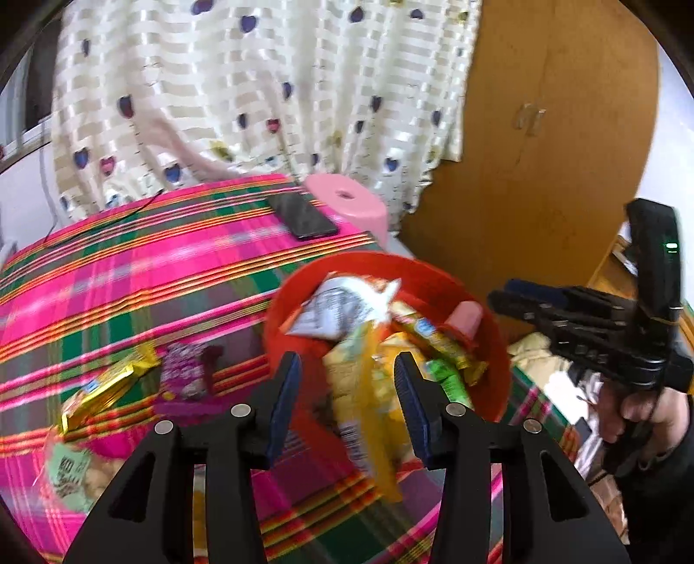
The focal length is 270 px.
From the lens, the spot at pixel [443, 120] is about 0.737 m away.
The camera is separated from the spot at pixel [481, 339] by 0.246 m.
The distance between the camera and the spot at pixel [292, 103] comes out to 0.590 m.
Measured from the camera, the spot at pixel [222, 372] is 0.209 m away.
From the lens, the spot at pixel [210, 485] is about 0.044 m away.
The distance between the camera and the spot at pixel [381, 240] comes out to 0.706 m.
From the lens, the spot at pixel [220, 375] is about 0.206 m away.
